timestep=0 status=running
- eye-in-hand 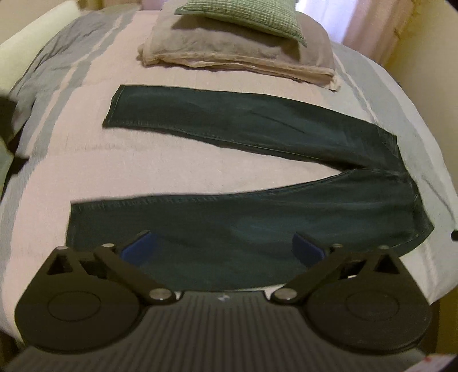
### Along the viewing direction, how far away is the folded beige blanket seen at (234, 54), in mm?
613 mm.

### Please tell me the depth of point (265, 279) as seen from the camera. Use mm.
335 mm.

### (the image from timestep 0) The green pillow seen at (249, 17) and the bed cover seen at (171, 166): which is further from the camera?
The green pillow.

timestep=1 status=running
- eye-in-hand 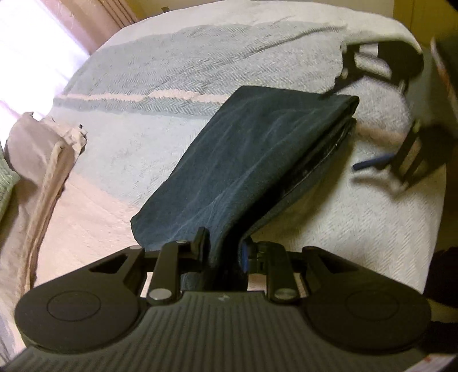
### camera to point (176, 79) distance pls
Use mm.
453 mm.

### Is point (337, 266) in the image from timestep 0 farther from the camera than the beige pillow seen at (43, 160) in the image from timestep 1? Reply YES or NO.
NO.

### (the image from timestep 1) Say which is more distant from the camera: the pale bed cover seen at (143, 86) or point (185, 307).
The pale bed cover seen at (143, 86).

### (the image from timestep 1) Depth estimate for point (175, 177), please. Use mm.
322 mm.

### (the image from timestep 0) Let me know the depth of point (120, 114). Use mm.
498 mm.

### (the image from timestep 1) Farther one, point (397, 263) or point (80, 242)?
Point (80, 242).

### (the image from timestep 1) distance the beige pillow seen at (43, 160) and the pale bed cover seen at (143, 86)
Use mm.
374 mm.

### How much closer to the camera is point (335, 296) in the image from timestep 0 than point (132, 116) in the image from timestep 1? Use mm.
406 mm.

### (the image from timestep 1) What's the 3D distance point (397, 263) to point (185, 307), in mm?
308 mm.

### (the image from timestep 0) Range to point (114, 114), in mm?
499 mm.

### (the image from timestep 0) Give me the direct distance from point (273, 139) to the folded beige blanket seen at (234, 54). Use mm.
362 mm.

